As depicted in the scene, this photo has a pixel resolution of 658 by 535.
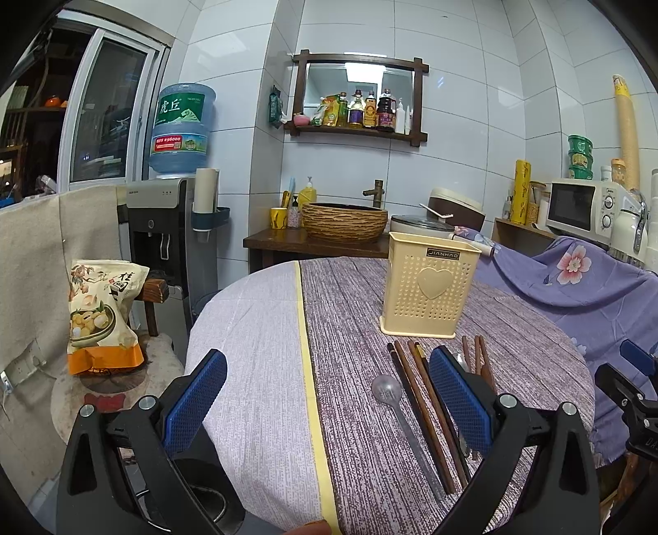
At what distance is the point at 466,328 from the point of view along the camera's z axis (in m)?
0.419

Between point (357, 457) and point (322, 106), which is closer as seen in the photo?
point (357, 457)

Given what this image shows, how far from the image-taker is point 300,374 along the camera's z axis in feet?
0.953

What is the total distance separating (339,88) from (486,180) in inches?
39.73

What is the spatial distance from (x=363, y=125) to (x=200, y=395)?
53.70 inches

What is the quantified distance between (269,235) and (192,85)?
754 mm

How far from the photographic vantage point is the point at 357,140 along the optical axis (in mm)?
1235

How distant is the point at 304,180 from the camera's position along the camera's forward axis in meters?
1.339

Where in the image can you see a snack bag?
(103, 313)

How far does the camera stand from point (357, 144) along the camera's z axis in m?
1.242

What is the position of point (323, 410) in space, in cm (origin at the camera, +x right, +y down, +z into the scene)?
(-0.5, 14.1, 23.9)

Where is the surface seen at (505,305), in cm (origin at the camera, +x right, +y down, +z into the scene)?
(44.5, 7.3, 52.0)

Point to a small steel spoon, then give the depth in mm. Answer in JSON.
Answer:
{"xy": [387, 389], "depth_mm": 266}

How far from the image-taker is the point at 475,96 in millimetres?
1027

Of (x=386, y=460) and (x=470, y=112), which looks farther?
(x=470, y=112)

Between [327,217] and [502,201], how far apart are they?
110.8cm

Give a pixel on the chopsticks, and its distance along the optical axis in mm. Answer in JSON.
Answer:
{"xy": [415, 395], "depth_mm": 262}

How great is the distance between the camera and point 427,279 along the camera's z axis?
356 millimetres

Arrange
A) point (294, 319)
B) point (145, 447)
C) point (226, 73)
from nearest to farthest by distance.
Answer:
point (145, 447) < point (294, 319) < point (226, 73)

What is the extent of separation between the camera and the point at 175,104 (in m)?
0.665
